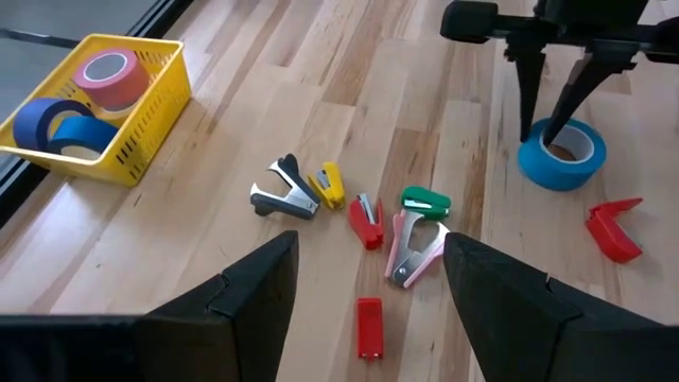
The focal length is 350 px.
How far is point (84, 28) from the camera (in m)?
2.022
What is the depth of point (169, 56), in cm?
34.6
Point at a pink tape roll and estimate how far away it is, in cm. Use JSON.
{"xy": [111, 75], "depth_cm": 32.6}
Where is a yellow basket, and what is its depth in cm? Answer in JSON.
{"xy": [121, 165], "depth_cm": 29.1}
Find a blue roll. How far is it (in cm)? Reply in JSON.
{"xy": [557, 174], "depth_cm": 27.6}
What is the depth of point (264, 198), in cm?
27.6
